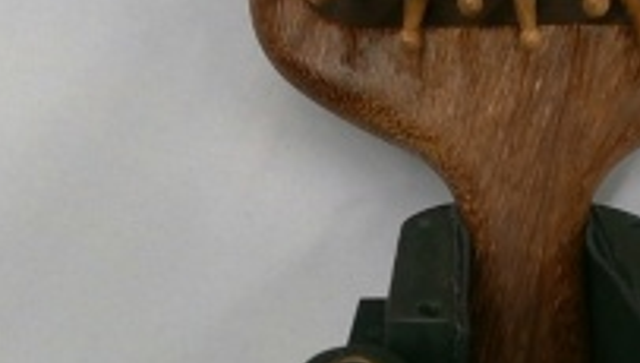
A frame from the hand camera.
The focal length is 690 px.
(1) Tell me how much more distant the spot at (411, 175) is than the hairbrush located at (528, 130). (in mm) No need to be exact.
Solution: 30
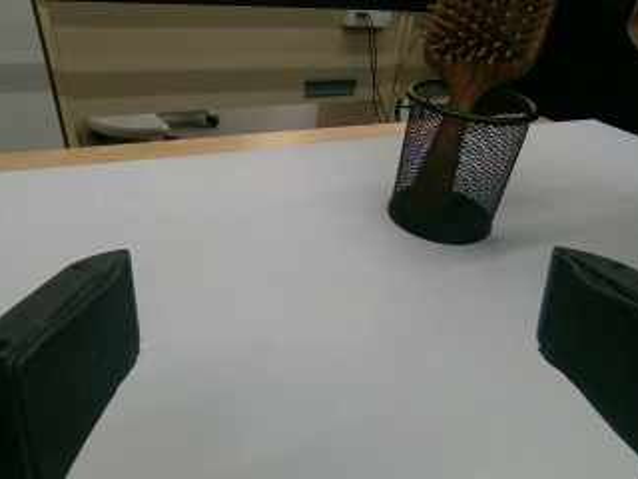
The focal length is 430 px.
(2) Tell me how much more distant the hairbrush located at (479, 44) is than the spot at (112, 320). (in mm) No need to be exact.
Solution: 231
